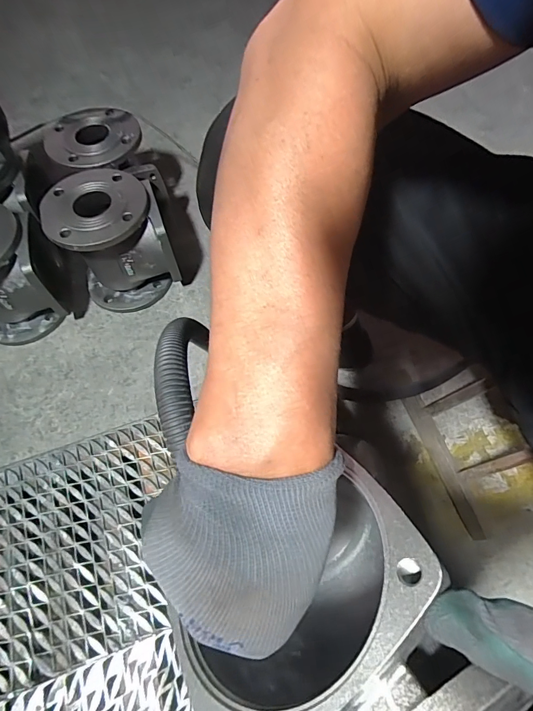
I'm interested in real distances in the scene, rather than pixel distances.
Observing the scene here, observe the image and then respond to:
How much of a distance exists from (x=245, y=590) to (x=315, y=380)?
0.10 m

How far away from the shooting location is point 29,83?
0.96m

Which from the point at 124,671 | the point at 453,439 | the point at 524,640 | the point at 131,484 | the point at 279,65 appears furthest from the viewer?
the point at 453,439

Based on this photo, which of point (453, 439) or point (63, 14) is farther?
point (63, 14)

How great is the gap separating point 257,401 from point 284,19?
7.27 inches

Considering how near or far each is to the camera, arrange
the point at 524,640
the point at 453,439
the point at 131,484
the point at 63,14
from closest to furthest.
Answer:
1. the point at 524,640
2. the point at 131,484
3. the point at 453,439
4. the point at 63,14

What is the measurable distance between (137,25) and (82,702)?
1.29m

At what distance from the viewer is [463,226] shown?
11.95 inches

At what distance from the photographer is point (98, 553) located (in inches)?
16.88

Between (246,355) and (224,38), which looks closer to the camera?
(246,355)

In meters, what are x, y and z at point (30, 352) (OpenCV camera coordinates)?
(-0.448, -0.005, 0.750)

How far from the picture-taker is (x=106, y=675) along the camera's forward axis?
37.8 cm

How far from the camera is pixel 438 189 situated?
29.0 centimetres

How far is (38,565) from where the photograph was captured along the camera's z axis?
1.396ft

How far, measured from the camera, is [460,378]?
0.70 metres

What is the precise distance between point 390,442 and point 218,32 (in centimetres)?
110.4

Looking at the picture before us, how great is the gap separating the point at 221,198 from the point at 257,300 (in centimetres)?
5.7

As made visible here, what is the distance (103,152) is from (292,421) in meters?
0.72

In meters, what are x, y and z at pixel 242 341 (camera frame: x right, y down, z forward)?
(-0.011, -0.006, 0.174)

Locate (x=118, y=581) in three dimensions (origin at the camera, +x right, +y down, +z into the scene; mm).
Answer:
(-155, 238, 414)

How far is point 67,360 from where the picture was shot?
741 millimetres

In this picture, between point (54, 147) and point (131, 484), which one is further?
point (54, 147)

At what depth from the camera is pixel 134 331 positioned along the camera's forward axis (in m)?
0.77
